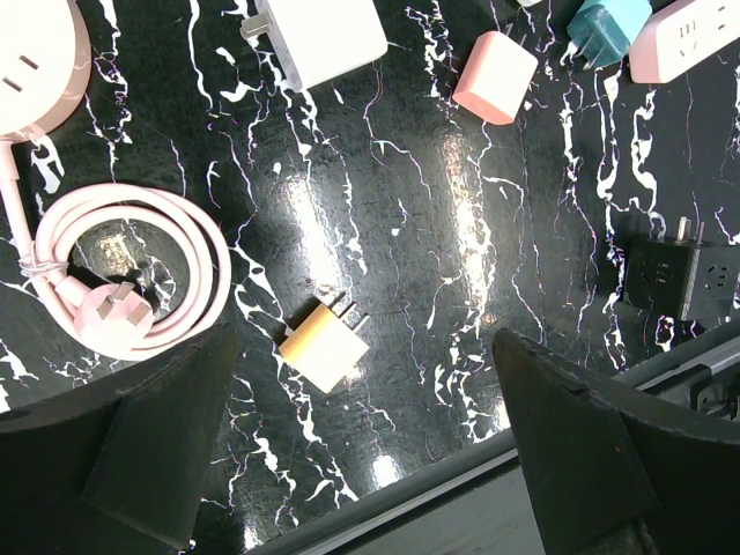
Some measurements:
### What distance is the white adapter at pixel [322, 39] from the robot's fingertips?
17.8 cm.

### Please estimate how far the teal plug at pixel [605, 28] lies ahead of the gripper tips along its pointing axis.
25.0 cm.

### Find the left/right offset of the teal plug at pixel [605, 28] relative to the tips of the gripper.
16.1 cm to the right.

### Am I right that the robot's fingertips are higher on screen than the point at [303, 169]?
No.

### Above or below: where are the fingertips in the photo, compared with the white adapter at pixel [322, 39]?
Below.

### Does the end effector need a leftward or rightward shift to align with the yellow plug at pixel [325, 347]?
Left.

